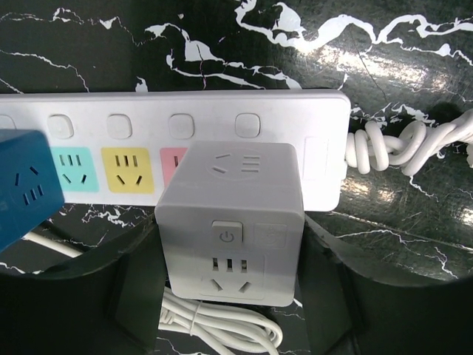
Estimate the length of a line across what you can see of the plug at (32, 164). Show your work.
Physical size ≈ 6.5 cm
Opposite edges: (32, 129), (32, 228)
Apparent size = 228 - 129 = 99 px
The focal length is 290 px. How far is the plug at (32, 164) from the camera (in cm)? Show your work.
Distance = focal length × physical size / apparent size = 290 × 6.5 / 99 = 19.0 cm
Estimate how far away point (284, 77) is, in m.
0.193
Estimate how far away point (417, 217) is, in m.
0.223
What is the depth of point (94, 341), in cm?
6.9
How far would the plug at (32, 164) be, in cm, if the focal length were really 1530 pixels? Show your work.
Distance = focal length × physical size / apparent size = 1530 × 6.5 / 99 = 100.5 cm
